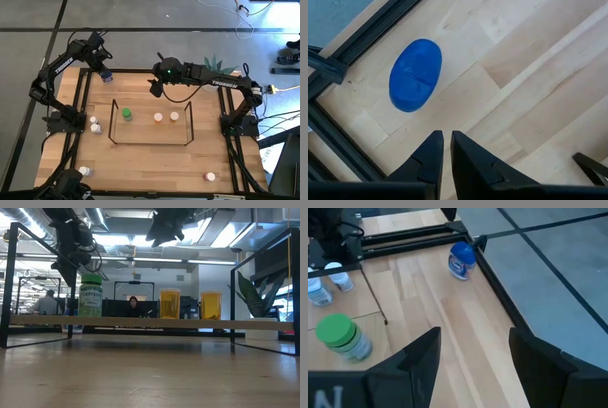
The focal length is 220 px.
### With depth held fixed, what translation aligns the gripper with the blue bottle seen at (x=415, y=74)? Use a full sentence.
For a straight-on approach to the blue bottle seen at (x=415, y=74), shift the end effector 2.1 centimeters left and 1.7 centimeters up.

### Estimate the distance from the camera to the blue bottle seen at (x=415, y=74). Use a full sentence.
From where the picture was taken, the blue bottle seen at (x=415, y=74) is about 18.0 centimeters away.

